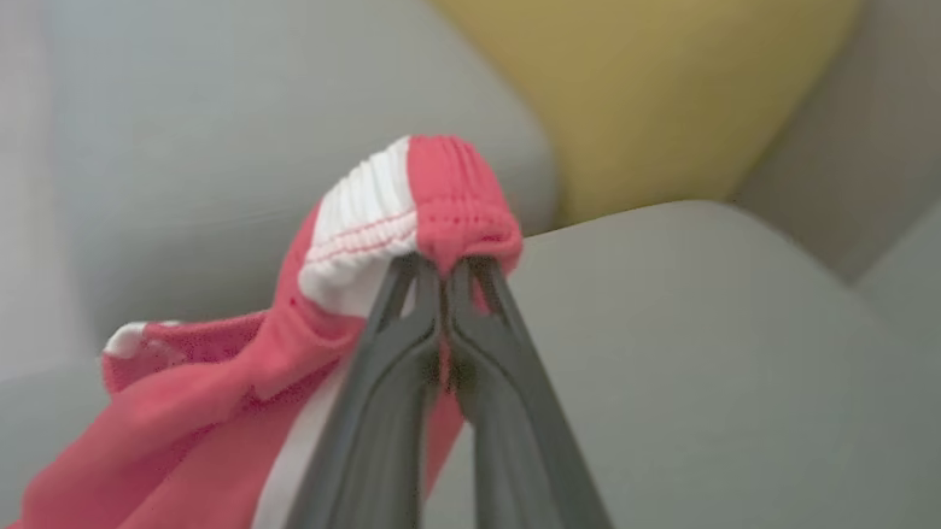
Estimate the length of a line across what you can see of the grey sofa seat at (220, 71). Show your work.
Physical size ≈ 55.8 cm
Opposite edges: (53, 104), (451, 26)
Size in pixels = √((451 − 53)² + (104 − 26)²) = 406 px
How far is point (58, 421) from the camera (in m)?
0.374
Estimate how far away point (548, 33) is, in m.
0.831
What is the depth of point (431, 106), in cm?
75.1
